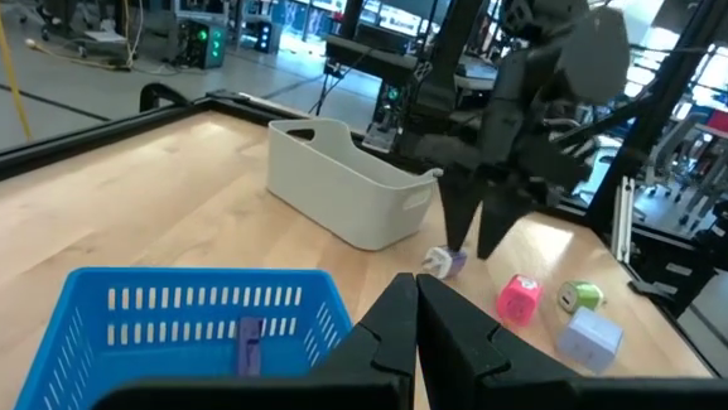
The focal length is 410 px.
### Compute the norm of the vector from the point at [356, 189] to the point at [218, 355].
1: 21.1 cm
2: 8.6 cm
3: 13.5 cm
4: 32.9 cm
1

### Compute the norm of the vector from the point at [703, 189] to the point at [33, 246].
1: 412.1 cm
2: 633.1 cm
1

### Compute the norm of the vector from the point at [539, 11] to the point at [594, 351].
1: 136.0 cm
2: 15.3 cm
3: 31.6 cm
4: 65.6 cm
3

